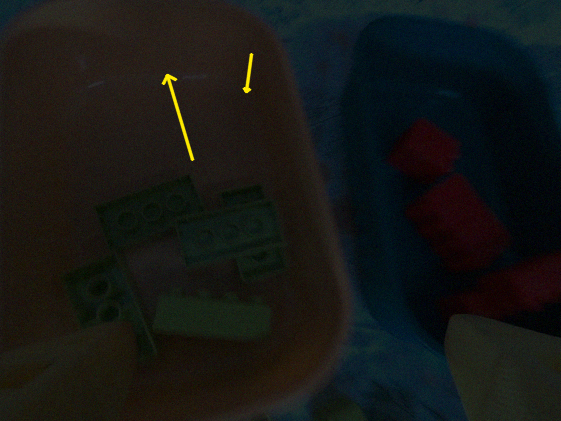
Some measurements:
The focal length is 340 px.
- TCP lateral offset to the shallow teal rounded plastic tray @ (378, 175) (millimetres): right by 55
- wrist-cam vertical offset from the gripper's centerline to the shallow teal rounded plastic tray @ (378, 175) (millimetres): up by 1
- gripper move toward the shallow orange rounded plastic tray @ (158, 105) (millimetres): left by 97; up by 31; forward by 195
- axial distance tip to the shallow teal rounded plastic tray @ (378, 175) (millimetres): 125
